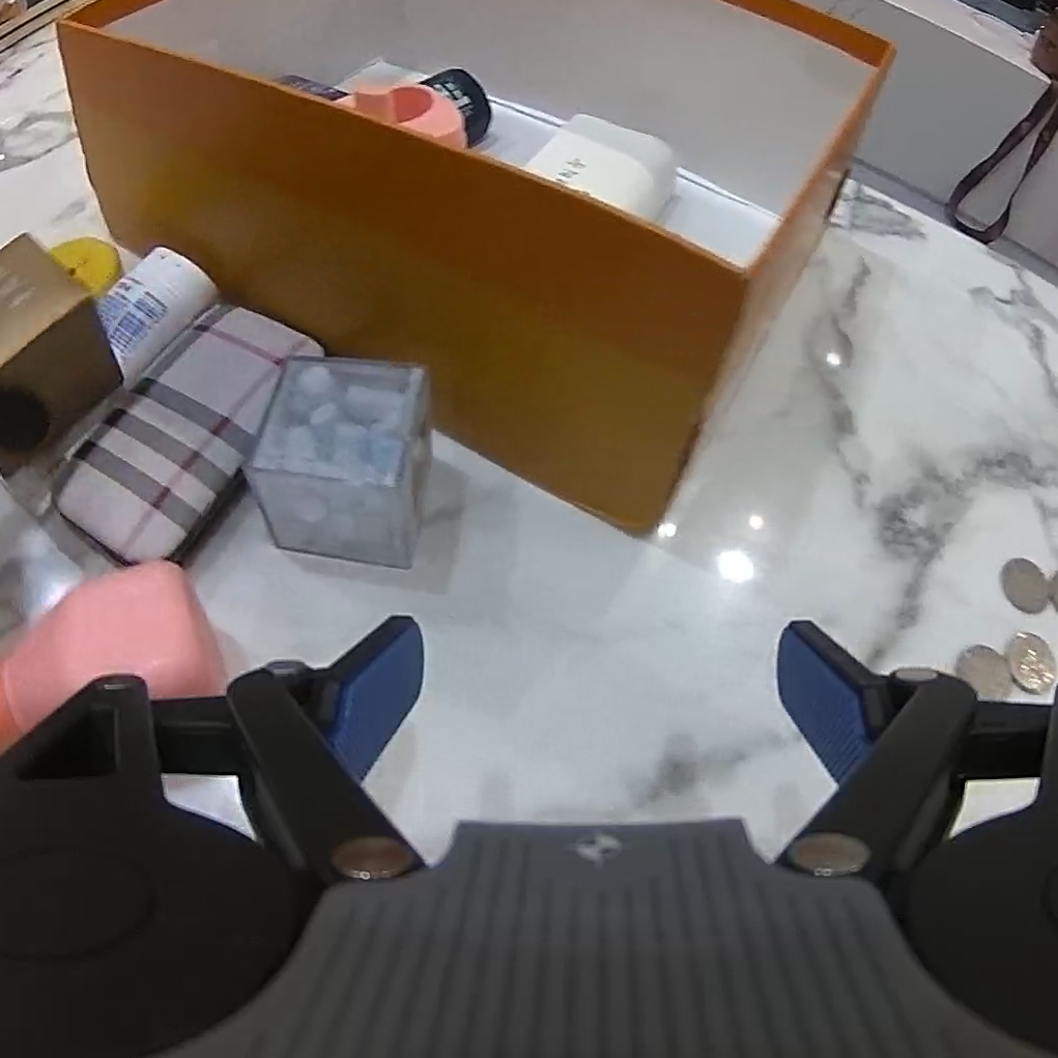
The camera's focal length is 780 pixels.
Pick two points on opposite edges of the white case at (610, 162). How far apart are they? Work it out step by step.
Real span ≈ 6.3 cm
Edge pixels: (551, 137), (675, 189)
Apparent span = √((675 − 551)² + (189 − 137)²) = 134 px
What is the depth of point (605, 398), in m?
0.214
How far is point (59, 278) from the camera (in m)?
0.198
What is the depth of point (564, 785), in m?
0.204
